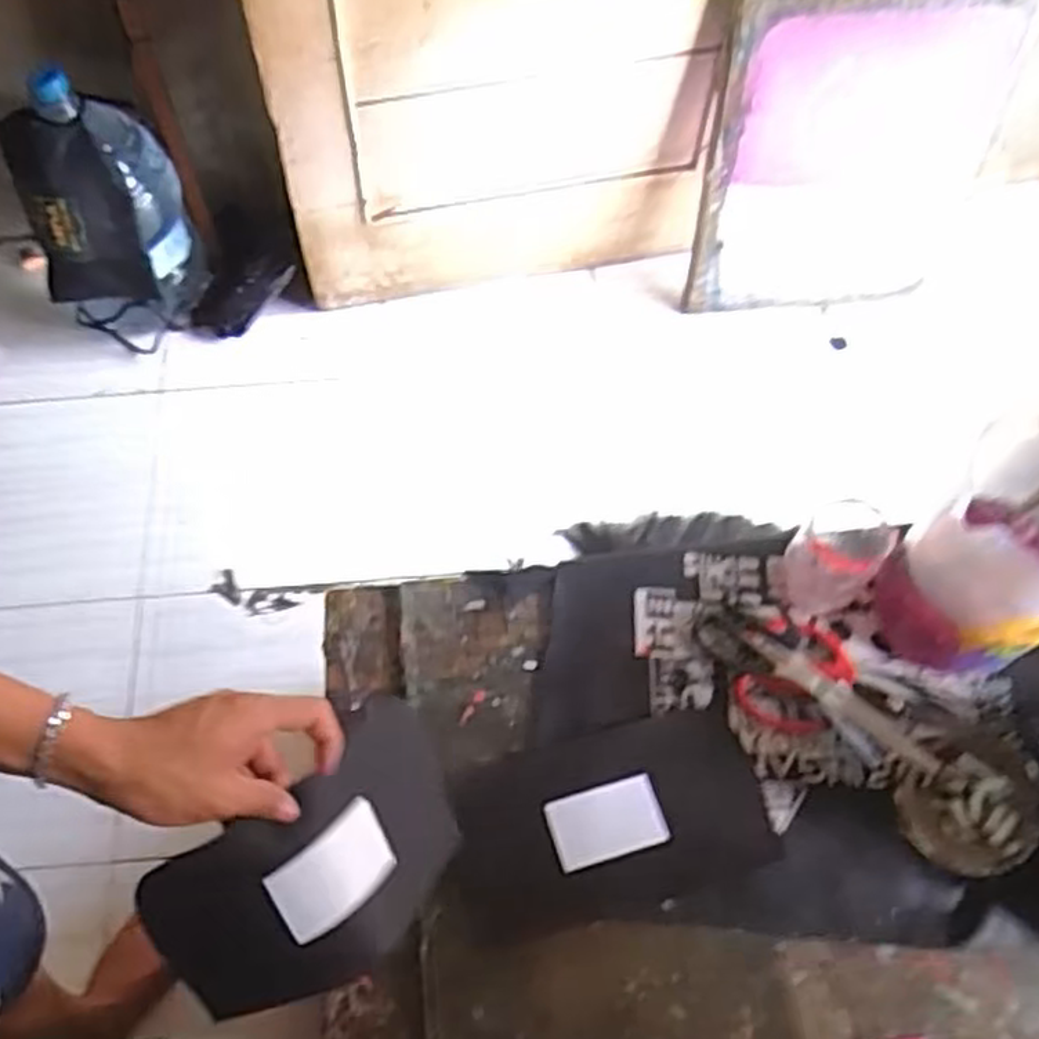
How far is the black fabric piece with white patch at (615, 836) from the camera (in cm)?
71.3
